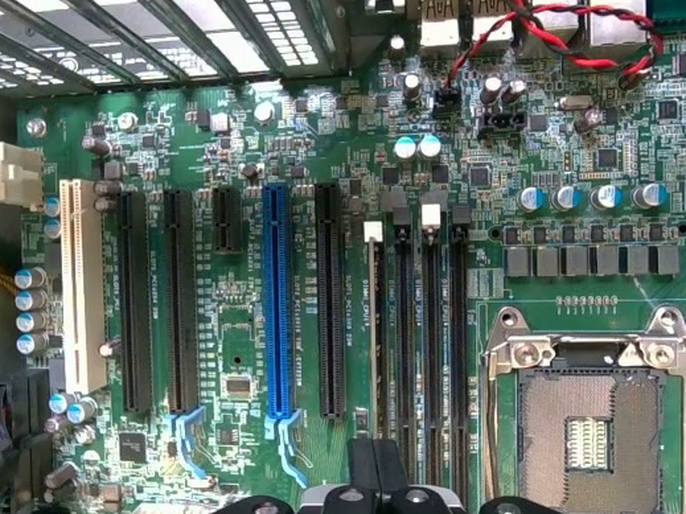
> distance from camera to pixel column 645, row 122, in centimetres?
19.1cm
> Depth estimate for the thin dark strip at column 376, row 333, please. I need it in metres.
0.198m
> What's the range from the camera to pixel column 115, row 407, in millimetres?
218mm
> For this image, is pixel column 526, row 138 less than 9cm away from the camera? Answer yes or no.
No
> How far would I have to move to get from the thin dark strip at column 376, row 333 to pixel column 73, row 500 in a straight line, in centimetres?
15.2cm
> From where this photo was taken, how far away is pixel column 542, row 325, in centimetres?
19.7cm
